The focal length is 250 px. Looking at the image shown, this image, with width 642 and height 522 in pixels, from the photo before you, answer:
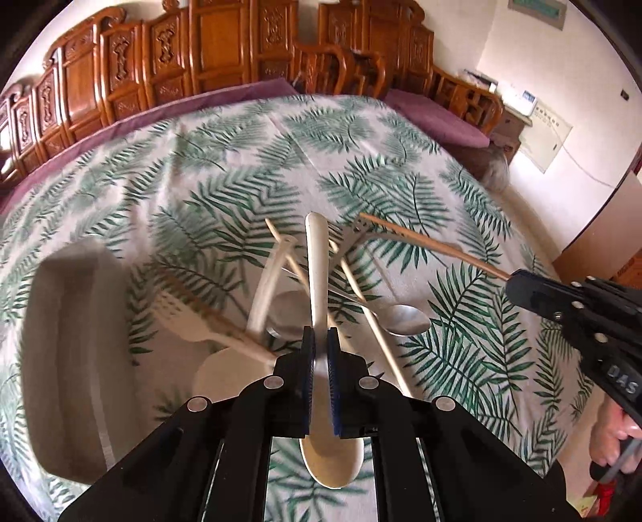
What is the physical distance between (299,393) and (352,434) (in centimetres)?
2.4

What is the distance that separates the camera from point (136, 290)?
186 mm

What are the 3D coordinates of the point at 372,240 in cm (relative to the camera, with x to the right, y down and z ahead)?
(5.3, -3.3, 24.7)

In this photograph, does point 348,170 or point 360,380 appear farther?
point 348,170

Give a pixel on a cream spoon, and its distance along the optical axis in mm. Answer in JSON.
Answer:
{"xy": [318, 281], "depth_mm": 126}

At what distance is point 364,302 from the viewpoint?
0.204 meters

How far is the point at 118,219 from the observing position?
0.227m

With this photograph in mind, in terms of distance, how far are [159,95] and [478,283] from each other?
49.89 inches

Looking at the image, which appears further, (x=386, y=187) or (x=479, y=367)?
(x=386, y=187)

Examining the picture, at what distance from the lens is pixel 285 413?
2.79 inches

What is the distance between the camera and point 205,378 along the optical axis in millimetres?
143

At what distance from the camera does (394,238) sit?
25.3cm

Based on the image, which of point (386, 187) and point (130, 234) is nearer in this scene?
point (130, 234)

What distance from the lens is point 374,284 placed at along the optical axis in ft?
0.722

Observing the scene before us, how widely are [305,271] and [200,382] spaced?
0.420 feet

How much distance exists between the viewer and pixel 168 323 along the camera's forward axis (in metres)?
0.176

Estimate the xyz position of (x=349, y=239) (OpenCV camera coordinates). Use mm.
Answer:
(29, -34, 242)

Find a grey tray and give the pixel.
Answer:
(68, 361)

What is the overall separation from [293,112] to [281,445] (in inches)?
20.23
